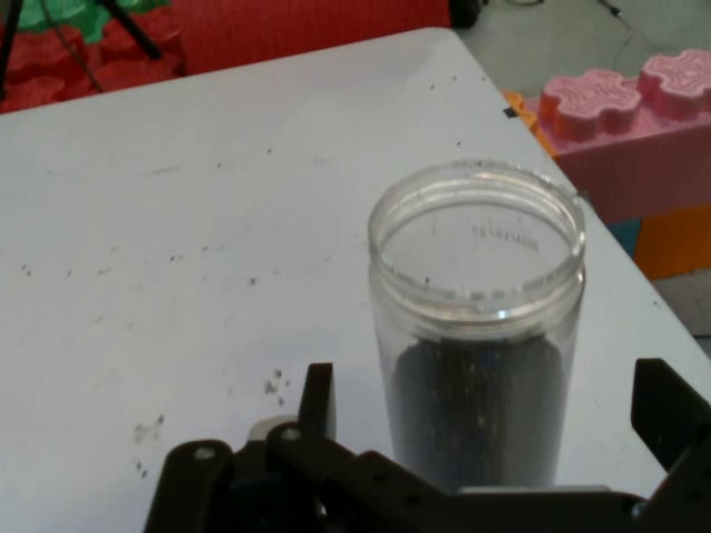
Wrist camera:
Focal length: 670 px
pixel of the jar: [478, 332]
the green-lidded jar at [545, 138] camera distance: no green-lidded jar visible
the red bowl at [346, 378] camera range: no red bowl visible
